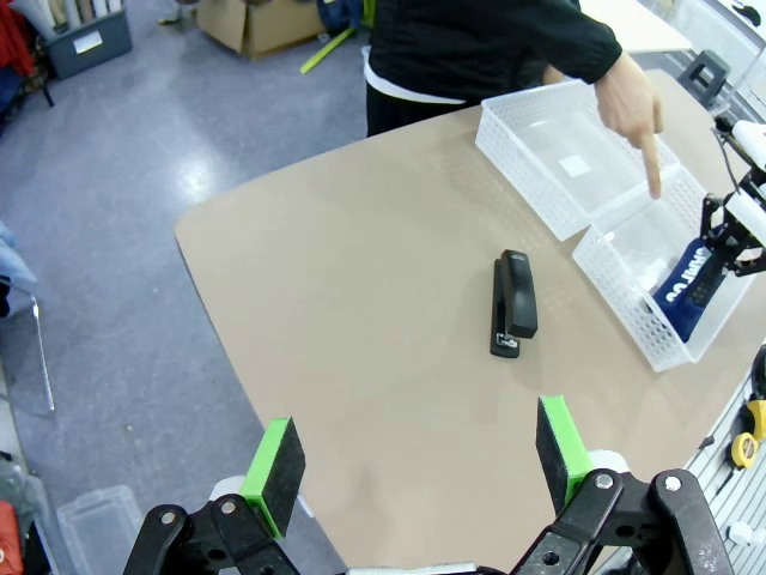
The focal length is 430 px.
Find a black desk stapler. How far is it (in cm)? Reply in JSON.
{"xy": [515, 306], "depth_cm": 42.4}
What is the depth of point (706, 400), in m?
0.467
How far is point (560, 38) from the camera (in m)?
0.391
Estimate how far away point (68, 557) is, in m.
0.879
